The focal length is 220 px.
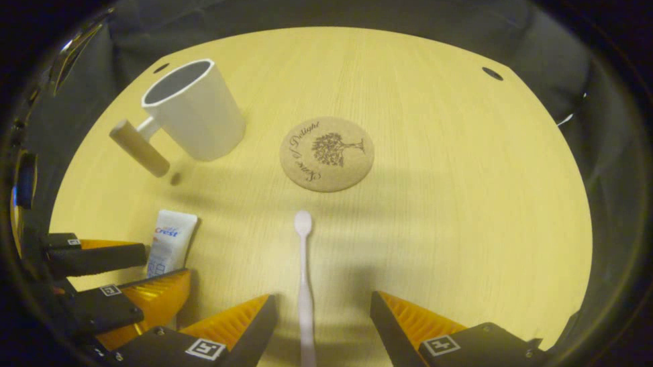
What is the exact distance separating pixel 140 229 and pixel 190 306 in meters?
0.128

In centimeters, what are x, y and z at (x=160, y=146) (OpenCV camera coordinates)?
(-24.4, -7.5, 25.8)

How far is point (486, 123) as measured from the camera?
0.823 feet

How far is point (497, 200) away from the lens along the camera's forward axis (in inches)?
7.52

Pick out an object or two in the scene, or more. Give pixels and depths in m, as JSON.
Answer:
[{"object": "round wooden desktop", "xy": [462, 188], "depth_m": 0.202}, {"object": "pale toothbrush", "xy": [305, 296], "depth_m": 0.151}, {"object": "round cork coaster", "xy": [328, 153], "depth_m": 0.229}, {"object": "toothpaste", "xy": [168, 241], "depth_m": 0.170}]

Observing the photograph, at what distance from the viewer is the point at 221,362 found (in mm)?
51

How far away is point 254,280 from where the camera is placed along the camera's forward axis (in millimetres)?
164

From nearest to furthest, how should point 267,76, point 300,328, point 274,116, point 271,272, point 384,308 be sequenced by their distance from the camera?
point 384,308
point 300,328
point 271,272
point 274,116
point 267,76

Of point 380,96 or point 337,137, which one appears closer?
point 337,137

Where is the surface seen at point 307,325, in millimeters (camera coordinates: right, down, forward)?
(-14, 124, 138)

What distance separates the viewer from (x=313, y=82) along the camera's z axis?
0.309 meters

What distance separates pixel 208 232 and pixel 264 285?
0.265 ft

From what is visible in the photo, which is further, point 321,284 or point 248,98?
point 248,98

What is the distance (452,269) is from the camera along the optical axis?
0.163m

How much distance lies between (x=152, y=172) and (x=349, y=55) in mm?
406

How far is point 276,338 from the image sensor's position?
0.138 m

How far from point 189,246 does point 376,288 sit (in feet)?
0.597

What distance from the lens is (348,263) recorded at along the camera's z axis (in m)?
0.171
